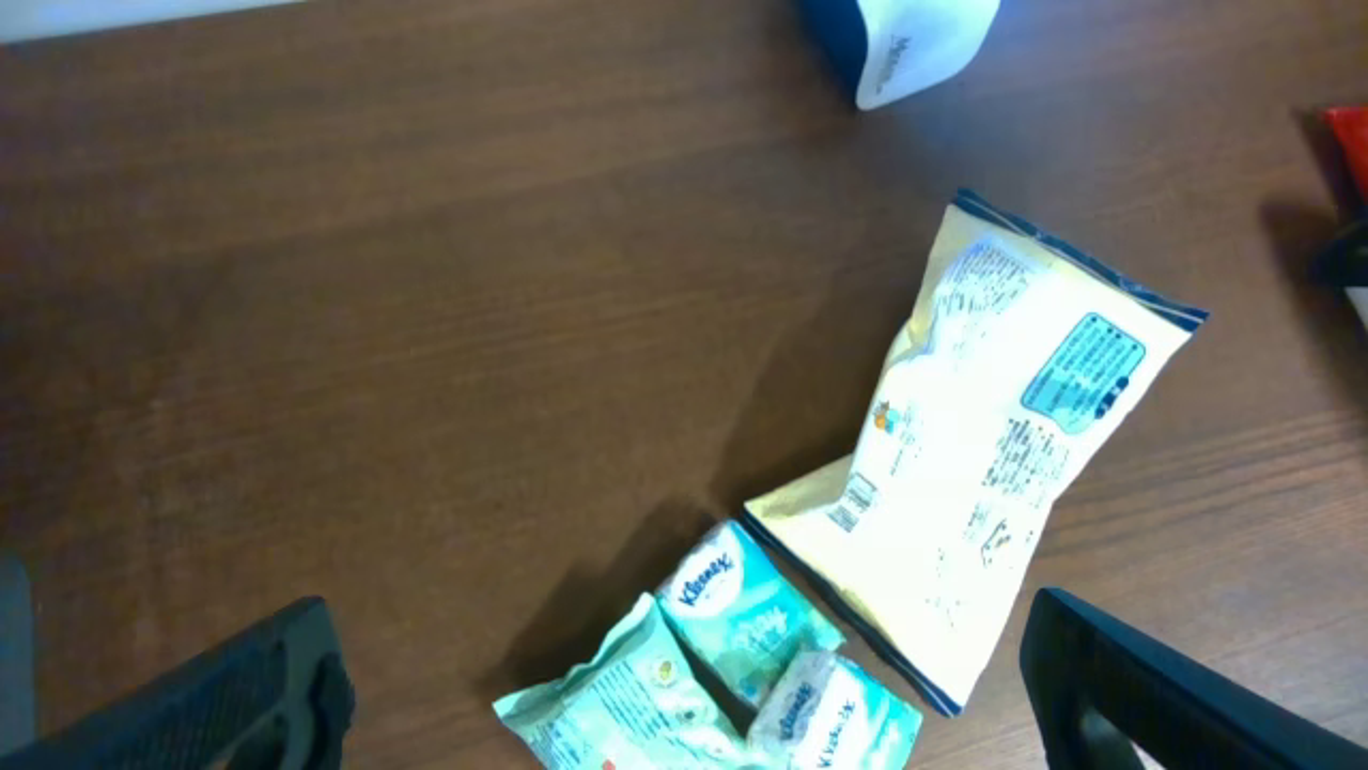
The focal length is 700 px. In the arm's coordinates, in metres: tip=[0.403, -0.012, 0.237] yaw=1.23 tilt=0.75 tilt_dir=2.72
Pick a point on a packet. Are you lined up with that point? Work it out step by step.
Packet: pixel (1037, 341)
Spot straight below the gripper: (644, 608)
Offset right in the image ≈ 0.186 m
Offset up in the image ≈ 0.123 m
Image right, in the arm's axes = (cos(yaw), sin(yaw)) = (cos(1.23), sin(1.23)) = (0.334, 0.942)
Image up, in the arm's axes = (-sin(yaw), cos(yaw)) = (-0.942, 0.334)
Move = offset right × image right + offset up × image up = 0.186 × (0.334, 0.942) + 0.123 × (-0.942, 0.334) = (-0.054, 0.216) m
New position = tip + move = (0.403, -0.012) + (-0.054, 0.216) = (0.349, 0.204) m
Distance to move = √((-0.054)² + 0.216²) = 0.223 m
Lined up (within 0.02 m)? 0.223 ≥ 0.02, so no
